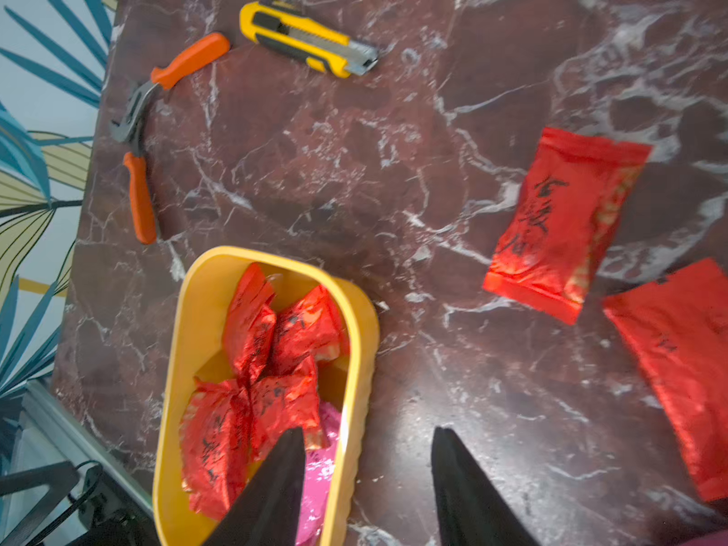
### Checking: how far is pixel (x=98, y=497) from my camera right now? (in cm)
38.8 cm

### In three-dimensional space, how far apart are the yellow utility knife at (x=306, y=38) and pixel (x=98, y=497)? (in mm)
544 mm

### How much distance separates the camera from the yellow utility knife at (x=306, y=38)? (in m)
0.260 m

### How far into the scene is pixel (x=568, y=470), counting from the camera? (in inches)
7.7 in

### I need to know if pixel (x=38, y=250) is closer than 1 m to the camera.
yes

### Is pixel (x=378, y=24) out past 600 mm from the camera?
no

